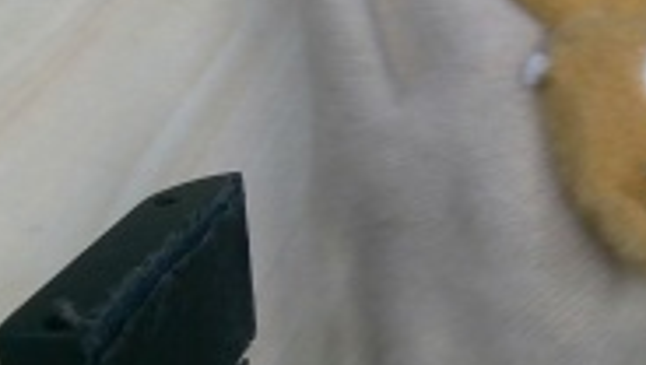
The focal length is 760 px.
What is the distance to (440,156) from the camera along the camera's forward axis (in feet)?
0.371

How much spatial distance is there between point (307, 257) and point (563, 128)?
0.068 metres

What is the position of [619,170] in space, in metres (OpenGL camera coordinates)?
(0.039, 0.002, -0.095)

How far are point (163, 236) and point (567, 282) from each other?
51 mm

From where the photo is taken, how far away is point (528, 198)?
0.103 meters

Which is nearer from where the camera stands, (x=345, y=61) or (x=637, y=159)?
(x=637, y=159)

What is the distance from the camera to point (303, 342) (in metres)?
0.149

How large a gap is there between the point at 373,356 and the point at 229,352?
0.023 meters

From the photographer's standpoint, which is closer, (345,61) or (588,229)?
(588,229)

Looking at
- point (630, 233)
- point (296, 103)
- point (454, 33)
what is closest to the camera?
point (630, 233)

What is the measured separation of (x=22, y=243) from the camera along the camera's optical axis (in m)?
0.163

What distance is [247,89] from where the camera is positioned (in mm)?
171

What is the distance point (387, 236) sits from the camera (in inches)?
4.46

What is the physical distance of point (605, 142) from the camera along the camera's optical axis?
0.314 feet

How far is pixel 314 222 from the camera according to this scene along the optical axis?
15.7 cm

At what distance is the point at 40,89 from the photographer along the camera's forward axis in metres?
0.176

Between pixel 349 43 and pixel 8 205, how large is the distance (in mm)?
80

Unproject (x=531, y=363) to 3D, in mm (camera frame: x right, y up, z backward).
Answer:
(27, -24, -97)

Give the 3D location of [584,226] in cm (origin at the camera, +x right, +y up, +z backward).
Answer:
(3.5, -0.6, -9.9)

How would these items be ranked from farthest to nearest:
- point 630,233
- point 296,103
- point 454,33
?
point 296,103 > point 454,33 > point 630,233

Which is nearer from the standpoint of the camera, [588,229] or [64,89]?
[588,229]

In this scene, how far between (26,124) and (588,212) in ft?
0.403
